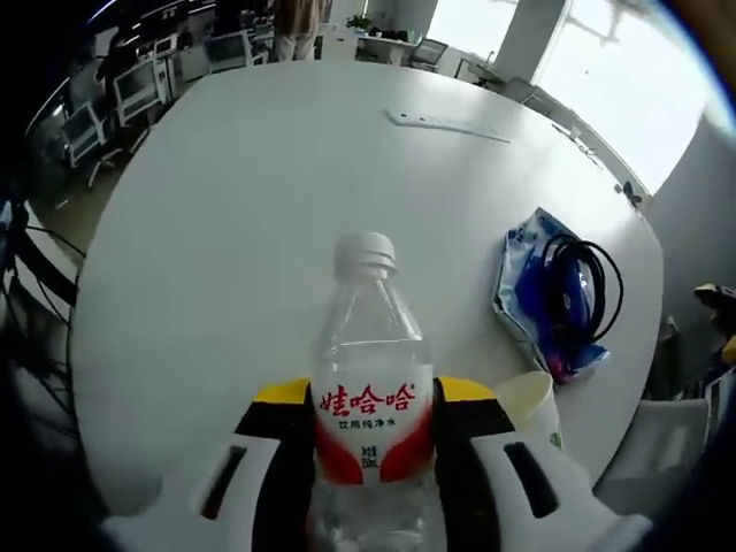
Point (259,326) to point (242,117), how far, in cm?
33.9cm.
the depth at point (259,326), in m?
0.144m.
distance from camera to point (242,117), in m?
0.281m.
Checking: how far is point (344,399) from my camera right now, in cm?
7.6cm.
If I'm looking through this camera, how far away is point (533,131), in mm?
581mm.
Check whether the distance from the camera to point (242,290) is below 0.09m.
No.
